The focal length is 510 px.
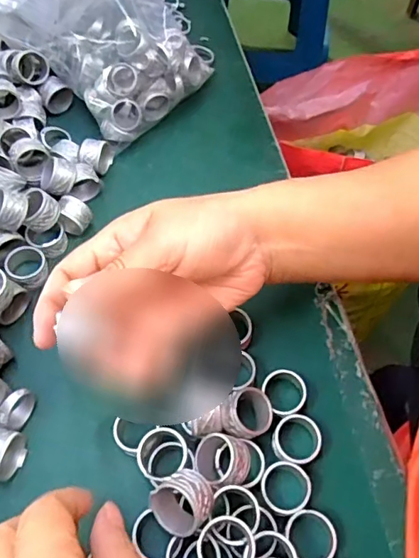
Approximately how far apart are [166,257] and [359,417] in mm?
171

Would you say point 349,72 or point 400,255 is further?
point 349,72

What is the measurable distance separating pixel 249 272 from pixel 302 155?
0.293 m

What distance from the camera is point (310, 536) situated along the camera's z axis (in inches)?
11.78

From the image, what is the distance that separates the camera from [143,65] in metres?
0.402

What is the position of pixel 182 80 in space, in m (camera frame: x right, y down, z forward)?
(-0.023, -0.171, 0.433)

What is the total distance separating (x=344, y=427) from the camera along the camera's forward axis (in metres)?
0.326

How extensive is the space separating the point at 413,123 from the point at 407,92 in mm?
69

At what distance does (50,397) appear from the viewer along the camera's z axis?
1.095 ft

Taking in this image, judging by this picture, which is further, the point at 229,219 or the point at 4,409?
the point at 4,409

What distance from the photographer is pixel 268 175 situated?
1.409 feet

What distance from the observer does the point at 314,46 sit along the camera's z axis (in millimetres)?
1214

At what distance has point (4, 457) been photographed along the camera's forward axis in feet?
1.009

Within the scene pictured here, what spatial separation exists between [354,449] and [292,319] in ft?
0.297

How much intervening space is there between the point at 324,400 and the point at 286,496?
0.205ft

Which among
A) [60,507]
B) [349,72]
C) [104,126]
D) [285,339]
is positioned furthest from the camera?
[349,72]

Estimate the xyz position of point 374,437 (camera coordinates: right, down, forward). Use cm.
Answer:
(10.2, 9.7, 32.4)

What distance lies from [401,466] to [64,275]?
228 millimetres

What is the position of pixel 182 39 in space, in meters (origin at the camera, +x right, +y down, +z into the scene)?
(-0.023, -0.200, 0.417)

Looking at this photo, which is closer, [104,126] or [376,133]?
[104,126]

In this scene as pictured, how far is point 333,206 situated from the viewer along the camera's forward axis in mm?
289

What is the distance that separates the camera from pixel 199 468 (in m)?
0.297

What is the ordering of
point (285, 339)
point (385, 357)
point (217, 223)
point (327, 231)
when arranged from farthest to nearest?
point (385, 357)
point (285, 339)
point (327, 231)
point (217, 223)
